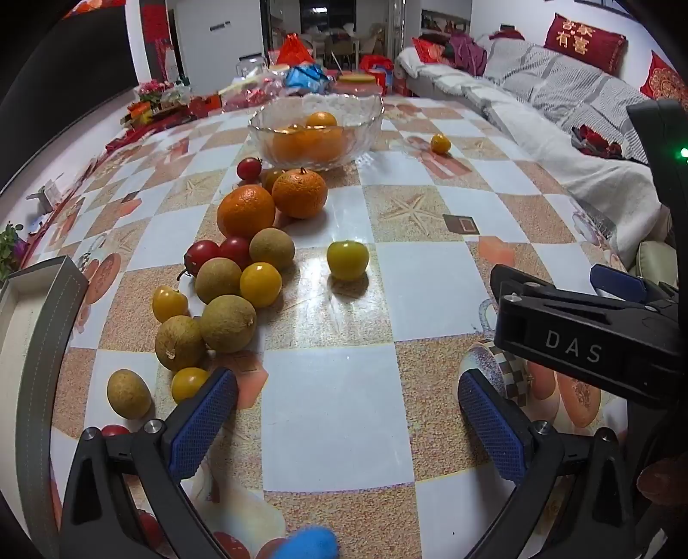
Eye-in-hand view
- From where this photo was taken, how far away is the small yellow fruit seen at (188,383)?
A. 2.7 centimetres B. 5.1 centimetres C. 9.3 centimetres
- C. 9.3 centimetres
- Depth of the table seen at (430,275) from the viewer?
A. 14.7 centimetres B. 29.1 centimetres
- A. 14.7 centimetres
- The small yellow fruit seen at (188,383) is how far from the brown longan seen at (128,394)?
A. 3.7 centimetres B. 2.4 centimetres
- A. 3.7 centimetres
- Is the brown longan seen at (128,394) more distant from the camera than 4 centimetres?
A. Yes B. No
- A. Yes
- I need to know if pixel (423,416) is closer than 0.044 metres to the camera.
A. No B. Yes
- A. No
